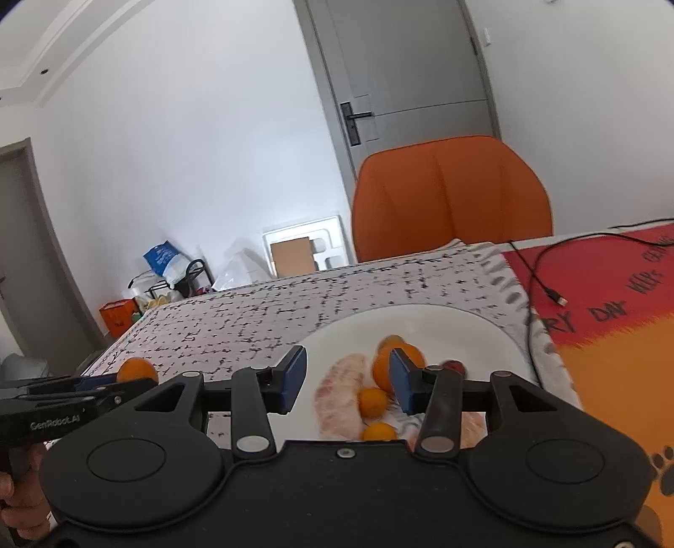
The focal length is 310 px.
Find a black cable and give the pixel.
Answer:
(552, 294)

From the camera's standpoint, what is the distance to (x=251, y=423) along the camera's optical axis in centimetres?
6.4

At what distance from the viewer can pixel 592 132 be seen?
2.090ft

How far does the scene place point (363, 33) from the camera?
49.10 inches

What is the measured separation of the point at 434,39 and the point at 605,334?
5.357 ft

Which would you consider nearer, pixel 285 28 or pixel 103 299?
pixel 285 28

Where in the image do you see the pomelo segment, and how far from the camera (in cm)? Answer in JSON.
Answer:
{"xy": [341, 392], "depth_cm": 23.2}

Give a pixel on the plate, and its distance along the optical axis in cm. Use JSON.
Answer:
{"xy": [442, 324], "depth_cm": 26.5}

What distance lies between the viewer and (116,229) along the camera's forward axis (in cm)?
187.8

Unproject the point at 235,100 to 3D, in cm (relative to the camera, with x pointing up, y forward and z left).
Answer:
(99.2, 147.0, 62.0)

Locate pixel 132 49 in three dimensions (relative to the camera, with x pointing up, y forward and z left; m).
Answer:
(1.540, 1.296, 1.433)

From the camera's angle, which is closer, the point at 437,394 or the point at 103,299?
the point at 437,394

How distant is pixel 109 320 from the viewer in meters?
2.064

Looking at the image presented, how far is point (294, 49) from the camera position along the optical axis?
1.319m

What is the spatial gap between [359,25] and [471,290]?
1.584 meters

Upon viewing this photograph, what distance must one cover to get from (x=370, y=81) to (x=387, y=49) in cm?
20.4

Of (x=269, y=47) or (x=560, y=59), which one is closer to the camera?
(x=560, y=59)

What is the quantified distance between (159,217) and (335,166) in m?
1.238

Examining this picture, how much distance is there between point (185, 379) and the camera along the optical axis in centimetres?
8.1

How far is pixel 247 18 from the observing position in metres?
1.235
